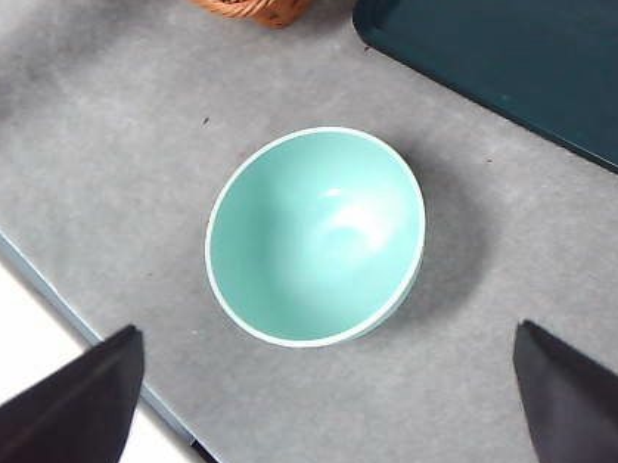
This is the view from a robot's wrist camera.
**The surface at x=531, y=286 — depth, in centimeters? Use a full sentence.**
The surface at x=531, y=286 is at a depth of 35 cm.

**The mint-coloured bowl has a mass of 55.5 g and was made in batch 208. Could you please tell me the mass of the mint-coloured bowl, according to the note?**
55.5 g

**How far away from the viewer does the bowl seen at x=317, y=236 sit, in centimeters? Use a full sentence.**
The distance from the camera to the bowl seen at x=317, y=236 is 40 cm.

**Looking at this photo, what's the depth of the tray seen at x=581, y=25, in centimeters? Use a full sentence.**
The camera sees the tray seen at x=581, y=25 at a depth of 38 cm.

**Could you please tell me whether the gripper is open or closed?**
It is open

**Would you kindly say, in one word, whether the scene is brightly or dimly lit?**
Brightly

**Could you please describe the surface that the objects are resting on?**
A mottled grey surface

